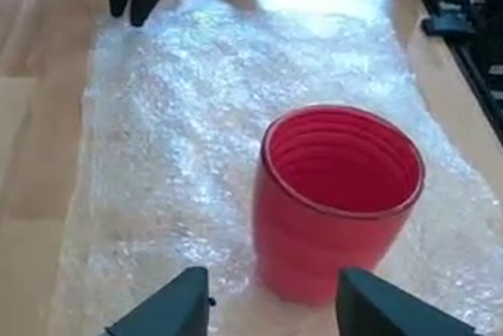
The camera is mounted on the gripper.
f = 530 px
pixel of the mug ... (x=339, y=223)
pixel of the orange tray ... No orange tray visible.
